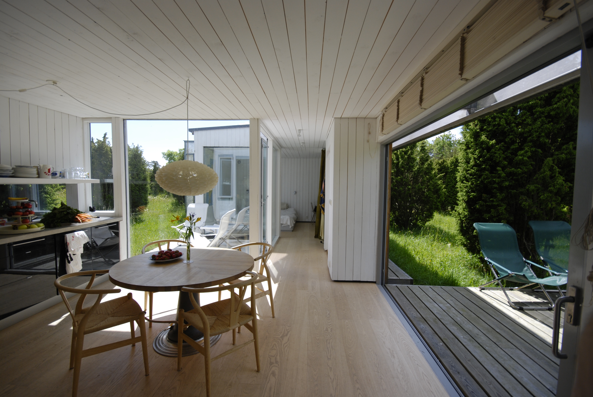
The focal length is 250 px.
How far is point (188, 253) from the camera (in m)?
2.264
